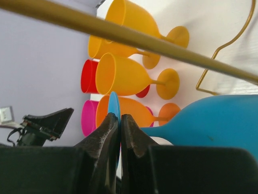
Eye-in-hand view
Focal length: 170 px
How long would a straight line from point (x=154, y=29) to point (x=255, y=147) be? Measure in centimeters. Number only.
26.0
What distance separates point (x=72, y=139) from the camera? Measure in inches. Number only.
33.1
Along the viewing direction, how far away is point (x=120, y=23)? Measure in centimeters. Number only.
34.6
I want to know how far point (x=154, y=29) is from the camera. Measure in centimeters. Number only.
33.8
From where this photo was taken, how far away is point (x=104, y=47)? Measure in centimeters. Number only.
36.8
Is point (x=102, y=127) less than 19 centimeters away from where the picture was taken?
yep
